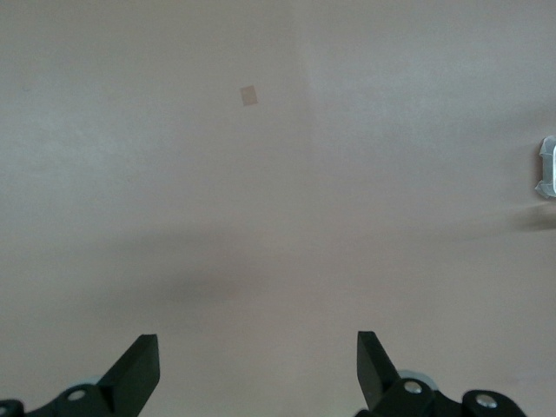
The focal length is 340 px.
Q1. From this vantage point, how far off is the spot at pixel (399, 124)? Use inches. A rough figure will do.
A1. 22

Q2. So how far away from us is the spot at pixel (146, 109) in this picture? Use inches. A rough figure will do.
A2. 22

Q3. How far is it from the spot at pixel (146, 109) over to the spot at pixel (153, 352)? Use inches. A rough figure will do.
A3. 20

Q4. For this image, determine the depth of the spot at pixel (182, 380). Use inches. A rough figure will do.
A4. 25

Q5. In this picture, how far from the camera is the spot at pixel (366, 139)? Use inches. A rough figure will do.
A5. 22

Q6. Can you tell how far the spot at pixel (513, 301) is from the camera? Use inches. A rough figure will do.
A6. 24

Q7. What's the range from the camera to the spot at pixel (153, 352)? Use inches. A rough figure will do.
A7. 6

